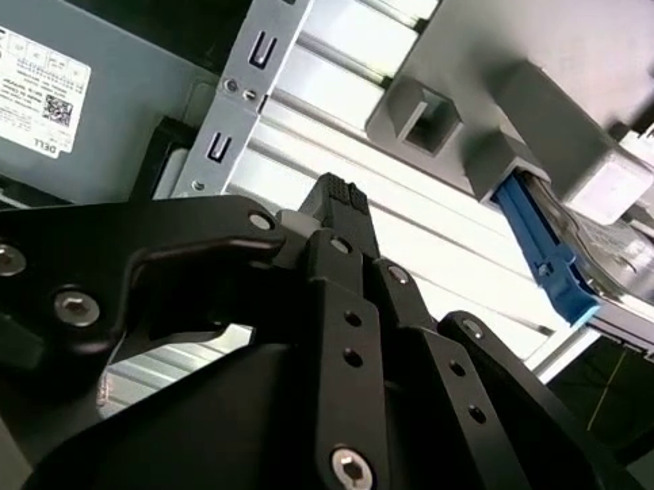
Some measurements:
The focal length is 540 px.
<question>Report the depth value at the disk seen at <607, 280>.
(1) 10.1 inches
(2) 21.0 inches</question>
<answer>1</answer>
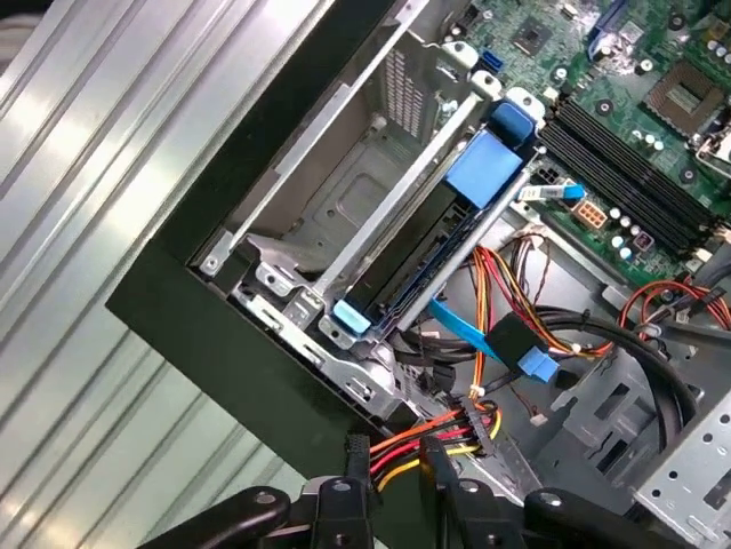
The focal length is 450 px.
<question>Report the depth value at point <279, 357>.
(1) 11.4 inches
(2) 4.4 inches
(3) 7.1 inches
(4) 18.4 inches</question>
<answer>3</answer>
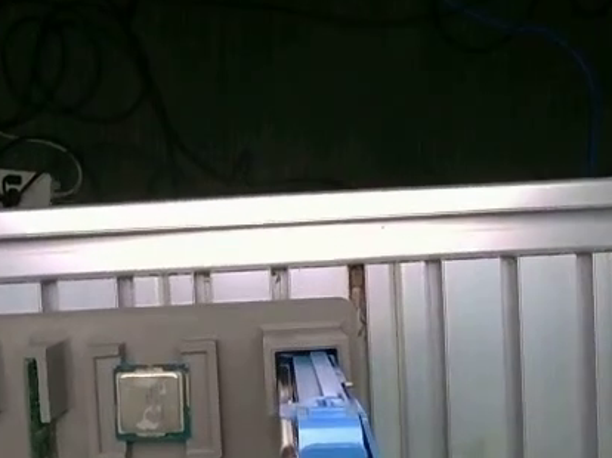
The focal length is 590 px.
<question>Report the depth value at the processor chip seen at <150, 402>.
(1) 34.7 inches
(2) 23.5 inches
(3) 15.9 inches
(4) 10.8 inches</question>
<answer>4</answer>
